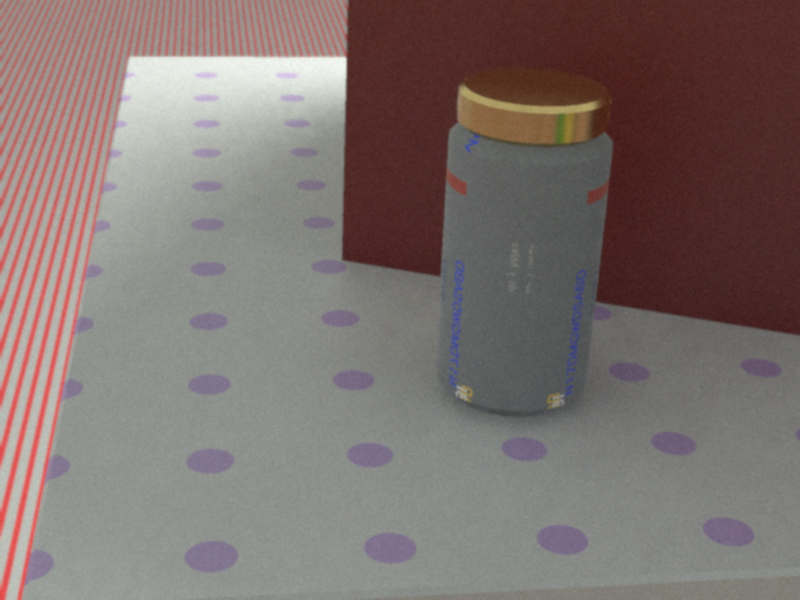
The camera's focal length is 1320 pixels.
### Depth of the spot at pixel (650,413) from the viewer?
Around 52.6 centimeters.

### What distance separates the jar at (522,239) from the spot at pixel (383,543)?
Around 12.2 centimeters.

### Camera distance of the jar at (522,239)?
Around 48.1 centimeters.

